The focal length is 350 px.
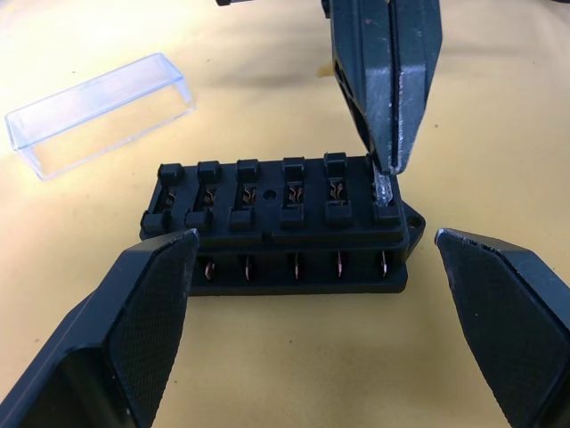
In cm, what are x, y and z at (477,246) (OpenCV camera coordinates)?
(4.5, 0.8, 8.3)

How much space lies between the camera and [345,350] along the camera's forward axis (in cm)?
11.3

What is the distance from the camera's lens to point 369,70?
0.09 m

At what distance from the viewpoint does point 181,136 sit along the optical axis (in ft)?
0.63

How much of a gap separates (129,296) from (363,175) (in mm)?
85

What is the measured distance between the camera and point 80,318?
0.196 feet

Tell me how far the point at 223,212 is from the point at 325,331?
0.173 ft

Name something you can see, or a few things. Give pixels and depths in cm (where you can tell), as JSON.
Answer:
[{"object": "fuse box", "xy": [280, 224], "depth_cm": 11.1}, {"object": "clear cover", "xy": [99, 111]}, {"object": "grey fuse", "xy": [383, 187], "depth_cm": 11.0}]

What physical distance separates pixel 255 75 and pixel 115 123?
90 mm

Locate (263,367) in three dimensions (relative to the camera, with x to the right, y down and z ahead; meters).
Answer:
(-0.007, 0.050, 0.113)

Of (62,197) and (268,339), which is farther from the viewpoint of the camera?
(62,197)

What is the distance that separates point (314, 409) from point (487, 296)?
0.06m

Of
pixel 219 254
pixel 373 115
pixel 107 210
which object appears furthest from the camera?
pixel 107 210

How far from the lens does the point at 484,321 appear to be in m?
0.08

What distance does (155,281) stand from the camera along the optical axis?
0.241 feet

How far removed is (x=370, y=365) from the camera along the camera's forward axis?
109 millimetres

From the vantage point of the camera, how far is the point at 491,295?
74 millimetres

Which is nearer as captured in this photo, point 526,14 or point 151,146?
point 151,146
